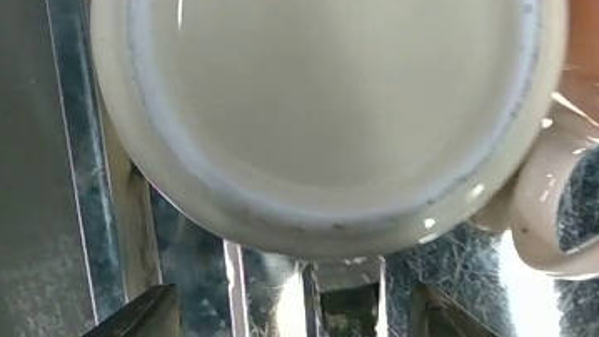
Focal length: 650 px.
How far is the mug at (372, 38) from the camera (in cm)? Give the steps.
Real size ≈ 7.9 cm
Edge pixels: (90, 38), (564, 38)
Size in the image = 564 - 90 = 474 px
Distance = focal length · real size / size in the image = 650 · 7.9 / 474 = 10.8 cm
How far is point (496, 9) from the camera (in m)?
0.107
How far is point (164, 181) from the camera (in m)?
0.112
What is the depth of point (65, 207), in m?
0.197
